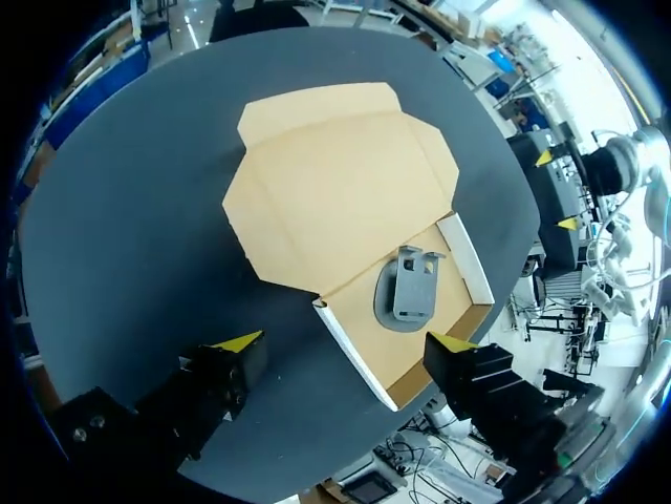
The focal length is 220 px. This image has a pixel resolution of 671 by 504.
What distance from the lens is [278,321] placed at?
0.669 ft

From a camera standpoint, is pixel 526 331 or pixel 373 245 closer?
pixel 373 245

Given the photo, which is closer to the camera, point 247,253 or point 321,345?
point 247,253

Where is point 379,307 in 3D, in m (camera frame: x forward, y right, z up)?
(0.242, 0.038, -0.053)

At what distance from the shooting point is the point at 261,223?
0.512 ft

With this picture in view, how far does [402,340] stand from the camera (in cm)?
24.9

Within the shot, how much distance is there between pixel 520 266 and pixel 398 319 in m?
0.352

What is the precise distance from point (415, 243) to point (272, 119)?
0.709 ft

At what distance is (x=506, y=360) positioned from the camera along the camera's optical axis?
0.209ft

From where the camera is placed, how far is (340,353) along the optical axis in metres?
0.221

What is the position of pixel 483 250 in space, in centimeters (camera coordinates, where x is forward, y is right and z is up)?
(32.1, 23.4, 1.6)

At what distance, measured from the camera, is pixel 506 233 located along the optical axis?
1.178 feet

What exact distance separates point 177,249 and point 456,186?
0.394 m

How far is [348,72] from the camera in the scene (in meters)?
0.276

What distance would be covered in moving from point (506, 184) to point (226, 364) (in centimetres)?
57.6

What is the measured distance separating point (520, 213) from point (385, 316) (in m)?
0.446

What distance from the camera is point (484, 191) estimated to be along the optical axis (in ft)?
1.138

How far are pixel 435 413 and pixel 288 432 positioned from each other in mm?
939

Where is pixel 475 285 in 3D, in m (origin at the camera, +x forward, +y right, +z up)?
(0.280, 0.189, -0.037)

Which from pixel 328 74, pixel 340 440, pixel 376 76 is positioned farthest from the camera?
pixel 376 76

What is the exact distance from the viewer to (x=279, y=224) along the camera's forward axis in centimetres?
16.3

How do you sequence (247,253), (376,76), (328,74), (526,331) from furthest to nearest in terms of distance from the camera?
(526,331)
(376,76)
(328,74)
(247,253)

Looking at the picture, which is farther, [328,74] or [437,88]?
[437,88]
